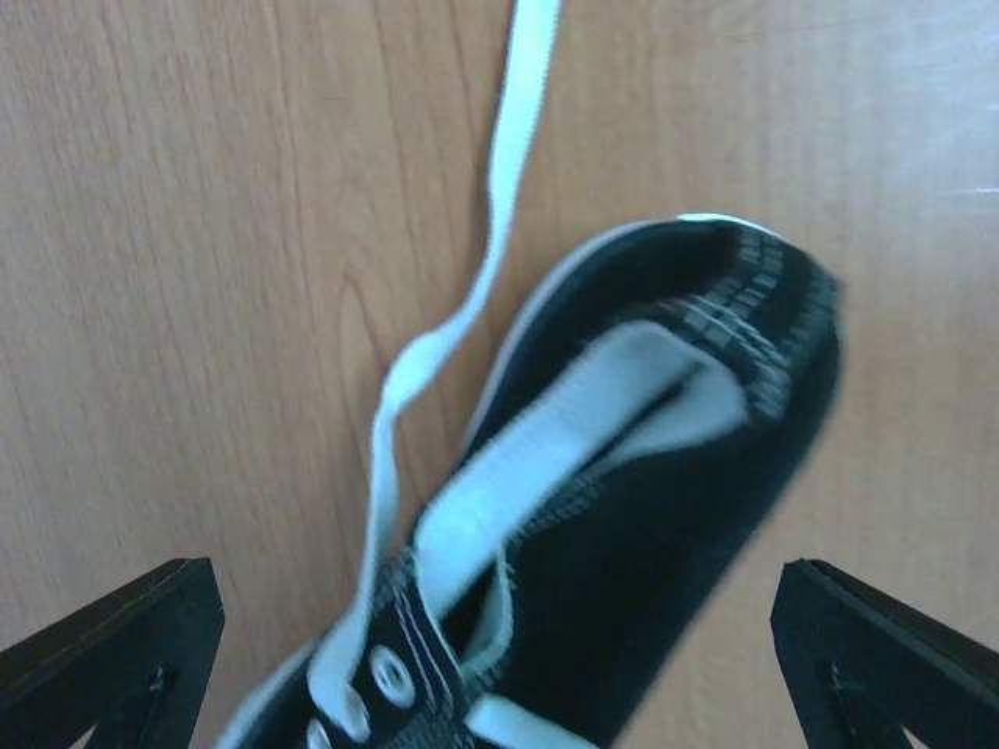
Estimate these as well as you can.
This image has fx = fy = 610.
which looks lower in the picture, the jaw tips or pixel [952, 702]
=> pixel [952, 702]
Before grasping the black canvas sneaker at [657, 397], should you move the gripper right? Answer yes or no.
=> yes
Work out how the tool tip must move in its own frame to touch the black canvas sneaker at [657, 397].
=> 2.6 cm to the right / 2.7 cm up / 1.7 cm forward
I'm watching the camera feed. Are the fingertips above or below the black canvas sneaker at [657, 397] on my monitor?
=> below
